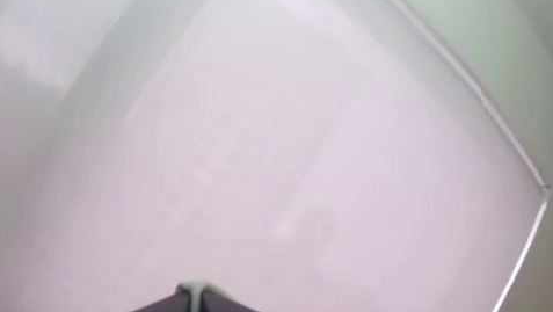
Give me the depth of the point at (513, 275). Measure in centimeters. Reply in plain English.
The distance from the camera to the point at (513, 275) is 100.7 centimeters.

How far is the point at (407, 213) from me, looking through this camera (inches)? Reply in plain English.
The range from the camera to the point at (407, 213) is 33.6 inches.

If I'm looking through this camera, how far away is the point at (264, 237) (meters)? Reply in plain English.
The point at (264, 237) lies at roughly 0.753 meters from the camera.

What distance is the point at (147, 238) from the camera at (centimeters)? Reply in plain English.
Measured from the camera, the point at (147, 238) is 68.6 centimeters away.

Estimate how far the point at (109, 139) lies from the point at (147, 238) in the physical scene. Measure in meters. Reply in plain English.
The Euclidean distance from the point at (147, 238) to the point at (109, 139) measures 0.192 meters.

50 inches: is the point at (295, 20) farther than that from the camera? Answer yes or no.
no

